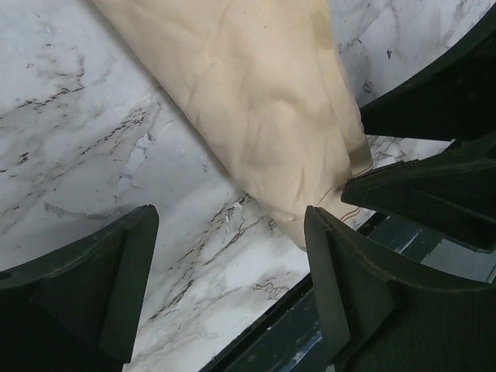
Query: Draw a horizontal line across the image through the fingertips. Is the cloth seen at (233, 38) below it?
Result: No.
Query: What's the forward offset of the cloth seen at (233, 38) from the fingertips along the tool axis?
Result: Approx. 5.3cm.
